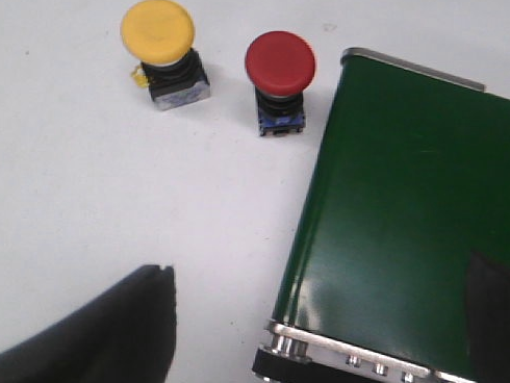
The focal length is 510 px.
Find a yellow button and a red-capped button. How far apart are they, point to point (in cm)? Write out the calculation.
Yellow button: pixel (157, 27), depth ≈ 27.4 cm
Red-capped button: pixel (280, 61), depth ≈ 27.6 cm
Offset in the image plane ≈ 6.8 cm
Depth offset = 27.6 - 27.4 = 0.2 cm
Distance = √(offset in the image plane² + depth offset²) = √(6.8² + 0.2²) = 6.8 cm
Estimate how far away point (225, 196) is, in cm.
32.8
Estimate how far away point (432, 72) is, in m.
0.288
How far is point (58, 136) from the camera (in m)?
0.327
